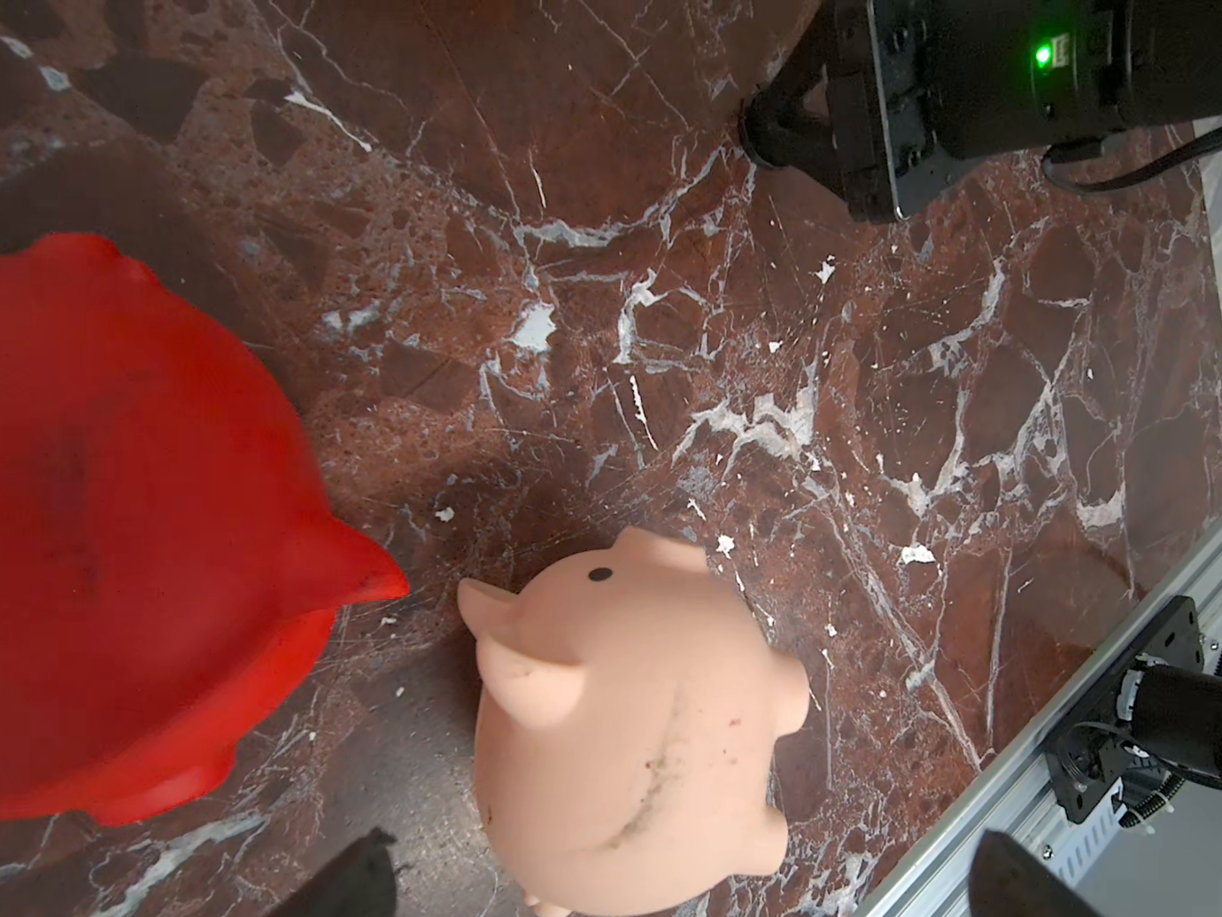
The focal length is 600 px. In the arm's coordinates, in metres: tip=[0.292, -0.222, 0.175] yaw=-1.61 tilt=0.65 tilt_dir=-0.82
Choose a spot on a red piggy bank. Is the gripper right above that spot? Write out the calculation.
Red piggy bank: at (42, 551)
Spot straight below the gripper: (546, 721)
Gap right in the picture ~ -0.096 m
Gap up in the picture ~ 0.047 m
Picture right, in the arm's axes = (cos(yaw), sin(yaw)) = (cos(-1.61), sin(-1.61)) = (-0.039, -0.999)
Picture up, in the arm's axes = (-sin(yaw), cos(yaw)) = (0.999, -0.039)
Move = gap right * picture right + gap up * picture up = -0.096 * (-0.039, -0.999) + 0.047 * (0.999, -0.039) = (0.051, 0.094) m
New position = tip + move = (0.292, -0.222) + (0.051, 0.094) = (0.343, -0.128) m
Length of the move = sqrt(0.051**2 + 0.094**2) = 0.107 m
Lined up (within 0.02 m)? 0.107 >= 0.02, so no
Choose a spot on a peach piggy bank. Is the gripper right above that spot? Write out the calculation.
Peach piggy bank: at (633, 754)
Spot straight below the gripper: (546, 721)
Gap right in the picture ~ 0.021 m
Gap up in the picture ~ -0.010 m
Picture right, in the arm's axes = (cos(yaw), sin(yaw)) = (cos(-1.61), sin(-1.61)) = (-0.039, -0.999)
Picture up, in the arm's axes = (-sin(yaw), cos(yaw)) = (0.999, -0.039)
Move = gap right * picture right + gap up * picture up = 0.021 * (-0.039, -0.999) + (-0.010) * (0.999, -0.039) = (-0.011, -0.021) m
New position = tip + move = (0.292, -0.222) + (-0.011, -0.021) = (0.281, -0.243) m
Length of the move = sqrt((-0.011)**2 + (-0.021)**2) = 0.024 m
Lined up (within 0.02 m)? 0.024 >= 0.02, so no
